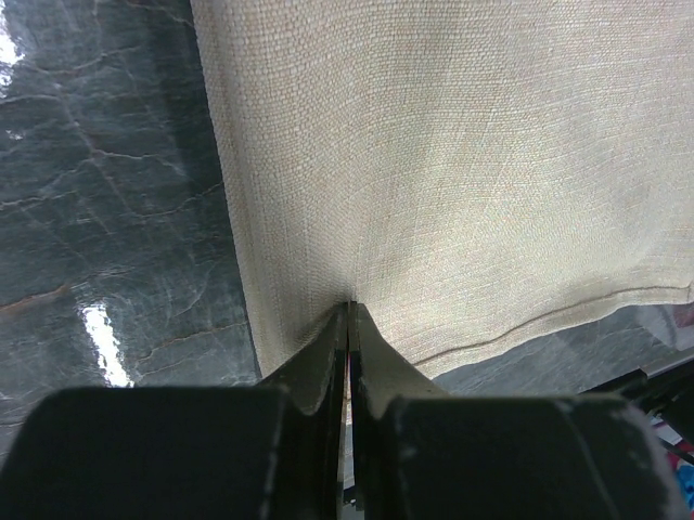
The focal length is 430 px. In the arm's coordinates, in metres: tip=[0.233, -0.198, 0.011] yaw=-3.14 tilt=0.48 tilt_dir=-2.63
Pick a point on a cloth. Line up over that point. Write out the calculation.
Cloth: at (468, 168)
Where the gripper would land: (344, 308)
Offset right in the picture ≈ 0.043 m
Offset up in the picture ≈ 0.047 m
Picture right, in the arm's axes = (cos(yaw), sin(yaw)) = (cos(-3.14), sin(-3.14)) = (-1.000, -0.002)
Picture up, in the arm's axes = (-sin(yaw), cos(yaw)) = (0.002, -1.000)
Move = offset right × picture right + offset up × picture up = 0.043 × (-1.000, -0.002) + 0.047 × (0.002, -1.000) = (-0.043, -0.047) m
New position = tip + move = (0.233, -0.198) + (-0.043, -0.047) = (0.190, -0.245) m
Distance to move = √((-0.043)² + (-0.047)²) = 0.064 m
Lined up before the move (within 0.02 m)? 0.064 ≥ 0.02, so no
